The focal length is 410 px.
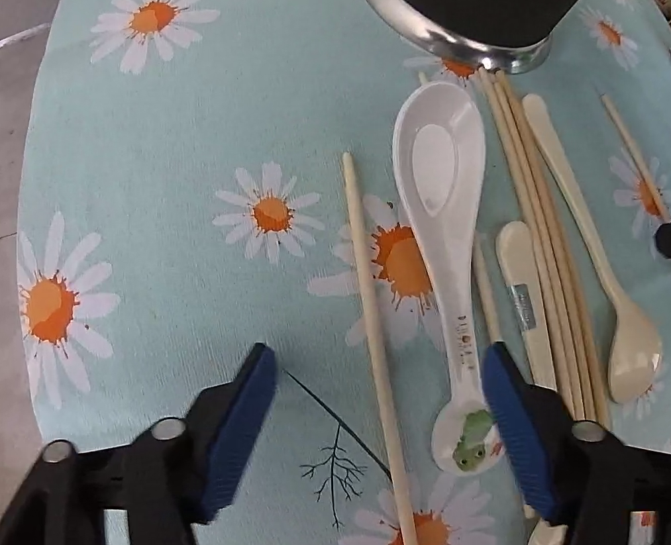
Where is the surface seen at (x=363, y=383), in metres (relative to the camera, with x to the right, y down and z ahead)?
(0.009, 0.038, 0.136)

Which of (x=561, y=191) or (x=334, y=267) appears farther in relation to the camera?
(x=561, y=191)

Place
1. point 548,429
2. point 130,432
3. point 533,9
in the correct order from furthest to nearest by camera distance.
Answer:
point 533,9 → point 130,432 → point 548,429

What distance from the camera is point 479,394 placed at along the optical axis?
13.7 centimetres

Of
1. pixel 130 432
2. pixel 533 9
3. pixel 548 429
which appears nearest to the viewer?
pixel 548 429

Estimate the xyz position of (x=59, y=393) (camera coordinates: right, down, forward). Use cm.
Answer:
(-9.9, 4.3, 11.7)

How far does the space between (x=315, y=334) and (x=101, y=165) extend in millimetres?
103

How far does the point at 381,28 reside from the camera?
16.8 cm

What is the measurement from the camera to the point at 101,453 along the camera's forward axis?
0.247ft

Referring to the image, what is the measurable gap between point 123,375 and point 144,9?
16.2 centimetres

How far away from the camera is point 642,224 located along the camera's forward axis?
173 mm

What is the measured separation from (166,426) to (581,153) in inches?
8.21

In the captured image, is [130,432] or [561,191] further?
[561,191]

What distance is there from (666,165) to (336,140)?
8.23 inches

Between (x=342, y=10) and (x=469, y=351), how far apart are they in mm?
162

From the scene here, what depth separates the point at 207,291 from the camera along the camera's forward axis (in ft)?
0.437

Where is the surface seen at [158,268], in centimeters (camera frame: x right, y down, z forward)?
(-6.1, -0.1, 13.2)

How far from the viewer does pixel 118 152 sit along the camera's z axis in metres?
0.137

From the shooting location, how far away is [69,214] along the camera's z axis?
0.424ft

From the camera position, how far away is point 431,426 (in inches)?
5.34

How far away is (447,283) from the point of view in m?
0.144

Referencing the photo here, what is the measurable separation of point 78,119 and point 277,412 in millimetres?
138
